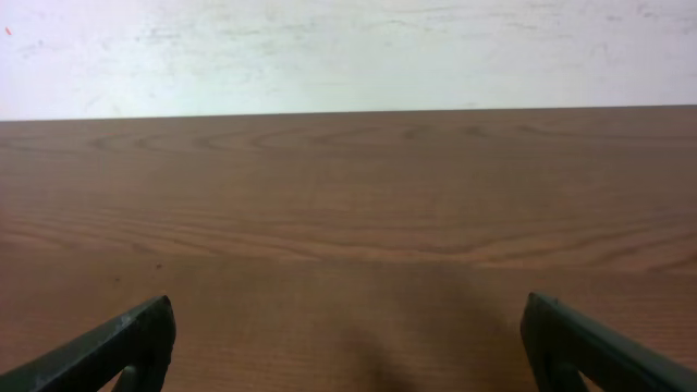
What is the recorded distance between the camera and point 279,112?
0.639 m

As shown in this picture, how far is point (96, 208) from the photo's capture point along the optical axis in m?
0.435

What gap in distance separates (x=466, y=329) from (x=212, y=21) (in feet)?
1.868

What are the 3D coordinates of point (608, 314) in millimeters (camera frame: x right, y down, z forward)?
(198, 90, 263)

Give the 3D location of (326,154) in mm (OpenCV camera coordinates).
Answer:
(-27, -57, 498)

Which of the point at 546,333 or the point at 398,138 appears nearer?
the point at 546,333

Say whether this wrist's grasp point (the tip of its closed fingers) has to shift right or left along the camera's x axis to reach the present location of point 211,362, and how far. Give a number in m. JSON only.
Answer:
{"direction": "left", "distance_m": 0.098}

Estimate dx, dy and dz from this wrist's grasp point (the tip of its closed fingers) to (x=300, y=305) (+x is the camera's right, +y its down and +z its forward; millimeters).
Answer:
(-37, 58, 199)

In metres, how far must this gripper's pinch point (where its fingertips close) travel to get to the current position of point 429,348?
0.187

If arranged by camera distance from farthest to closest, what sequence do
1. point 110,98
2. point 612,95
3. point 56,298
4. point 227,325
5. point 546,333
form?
point 110,98
point 612,95
point 56,298
point 227,325
point 546,333

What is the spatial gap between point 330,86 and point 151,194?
324mm

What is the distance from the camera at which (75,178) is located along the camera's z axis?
0.505m

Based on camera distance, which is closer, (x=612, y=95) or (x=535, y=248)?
(x=535, y=248)

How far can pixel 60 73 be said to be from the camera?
2.160 feet

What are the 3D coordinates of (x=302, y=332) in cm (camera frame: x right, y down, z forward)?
(-3.3, 10.7, 27.3)

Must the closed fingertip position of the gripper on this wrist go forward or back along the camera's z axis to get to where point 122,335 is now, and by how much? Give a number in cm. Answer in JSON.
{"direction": "back", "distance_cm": 2.0}

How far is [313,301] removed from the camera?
0.972ft

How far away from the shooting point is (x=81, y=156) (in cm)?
56.0

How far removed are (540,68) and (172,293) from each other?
1.886ft

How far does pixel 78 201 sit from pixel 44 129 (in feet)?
1.149

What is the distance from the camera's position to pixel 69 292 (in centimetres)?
32.6

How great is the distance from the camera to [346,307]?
28.8 centimetres

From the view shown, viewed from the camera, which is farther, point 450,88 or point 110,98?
point 110,98

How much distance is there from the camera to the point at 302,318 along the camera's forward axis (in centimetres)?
28.3

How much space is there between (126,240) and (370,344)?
0.950 feet

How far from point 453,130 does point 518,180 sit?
14.8 cm

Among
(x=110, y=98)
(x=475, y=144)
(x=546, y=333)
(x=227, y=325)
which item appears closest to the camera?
(x=546, y=333)
